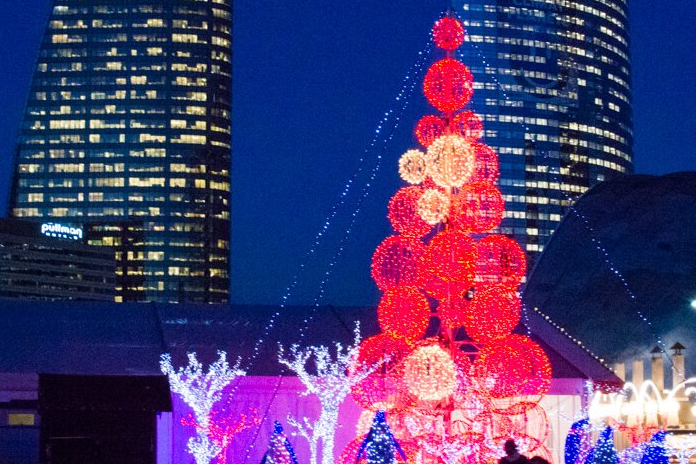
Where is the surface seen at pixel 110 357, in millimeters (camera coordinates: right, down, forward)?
(-4814, 2544, 23535)

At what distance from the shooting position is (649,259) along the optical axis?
48.4 meters

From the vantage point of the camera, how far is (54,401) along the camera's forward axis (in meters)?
16.0

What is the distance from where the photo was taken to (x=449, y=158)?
1852 cm

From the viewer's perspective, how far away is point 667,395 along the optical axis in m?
30.1

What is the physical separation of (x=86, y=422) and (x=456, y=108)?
7.95 metres

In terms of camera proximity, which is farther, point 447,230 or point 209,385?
point 209,385

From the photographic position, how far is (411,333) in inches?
728

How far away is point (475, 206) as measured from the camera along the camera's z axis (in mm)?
18895

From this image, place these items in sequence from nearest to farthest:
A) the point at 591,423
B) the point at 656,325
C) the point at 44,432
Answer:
the point at 44,432 → the point at 591,423 → the point at 656,325

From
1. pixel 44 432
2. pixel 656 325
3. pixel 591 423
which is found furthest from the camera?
pixel 656 325

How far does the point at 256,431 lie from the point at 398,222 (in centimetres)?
627

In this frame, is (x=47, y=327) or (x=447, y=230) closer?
(x=447, y=230)

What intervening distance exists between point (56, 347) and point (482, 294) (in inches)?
382

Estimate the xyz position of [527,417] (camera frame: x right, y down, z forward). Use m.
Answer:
(3.30, 3.41, 21.46)

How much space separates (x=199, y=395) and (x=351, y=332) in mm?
4427

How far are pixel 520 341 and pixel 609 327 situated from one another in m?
29.4

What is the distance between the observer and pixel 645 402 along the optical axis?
27864mm

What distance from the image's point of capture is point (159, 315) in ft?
85.0

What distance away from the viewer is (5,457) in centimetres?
2269

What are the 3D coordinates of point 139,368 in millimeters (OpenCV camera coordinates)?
(-4190, 2743, 23338)

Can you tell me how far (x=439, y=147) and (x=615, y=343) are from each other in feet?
97.9

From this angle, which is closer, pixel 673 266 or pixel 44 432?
pixel 44 432
